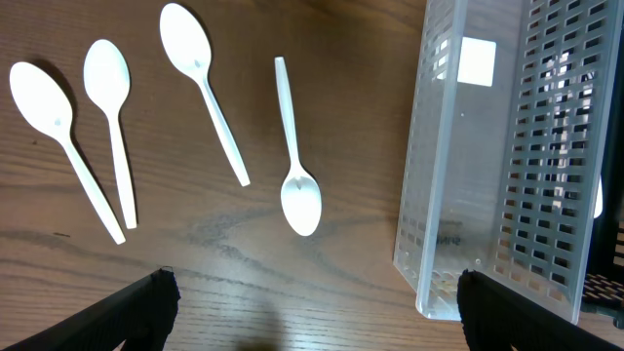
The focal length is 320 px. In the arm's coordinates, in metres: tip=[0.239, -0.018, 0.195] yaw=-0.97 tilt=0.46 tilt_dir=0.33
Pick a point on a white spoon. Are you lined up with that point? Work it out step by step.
White spoon: at (299, 188)
Where the gripper would land: (284, 209)
Gap right in the picture ≈ 0.015 m
Gap up in the picture ≈ 0.020 m
Picture right, in the arm's axes = (cos(yaw), sin(yaw)) = (cos(-0.97), sin(-0.97)) = (0.565, -0.825)
Picture up, in the arm's axes = (-sin(yaw), cos(yaw)) = (0.825, 0.565)
Move = gap right · picture right + gap up · picture up = 0.015 · (0.565, -0.825) + 0.020 · (0.825, 0.565) = (0.025, -0.001) m
New position = tip + move = (0.239, -0.018) + (0.025, -0.001) = (0.264, -0.019) m
Length of the move = √(0.025² + (-0.001)²) = 0.025 m
Lined up (within 0.02 m)? 0.025 ≥ 0.02, so no
